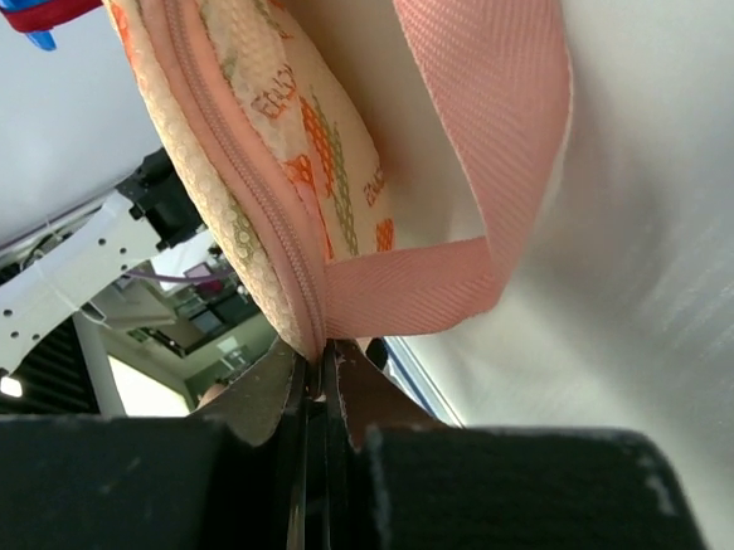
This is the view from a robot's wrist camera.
The gripper lines up with the pink zip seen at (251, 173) by moving to the left.
Direction to move the gripper sideways, away from the bag seen at (268, 142): right.
